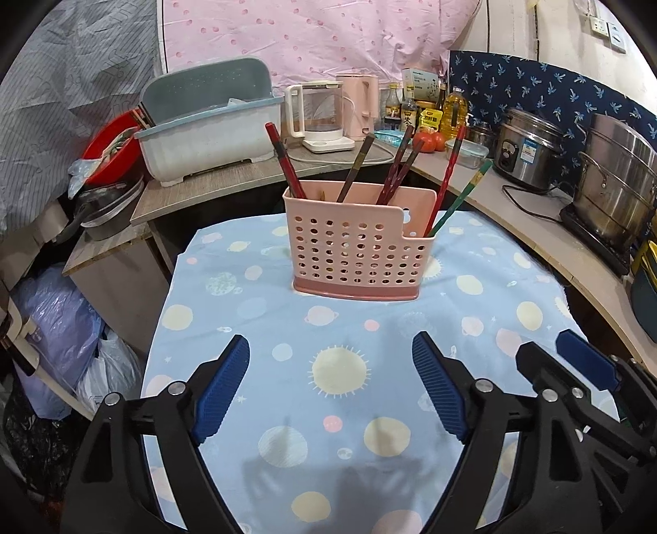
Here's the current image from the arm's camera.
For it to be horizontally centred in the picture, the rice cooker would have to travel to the left.
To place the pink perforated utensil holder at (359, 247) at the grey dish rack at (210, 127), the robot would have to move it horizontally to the left in the image.
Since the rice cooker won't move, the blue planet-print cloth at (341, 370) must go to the right in the image to meet it.
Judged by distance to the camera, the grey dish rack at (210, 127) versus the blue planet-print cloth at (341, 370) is farther.
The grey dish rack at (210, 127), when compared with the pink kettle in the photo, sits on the left.
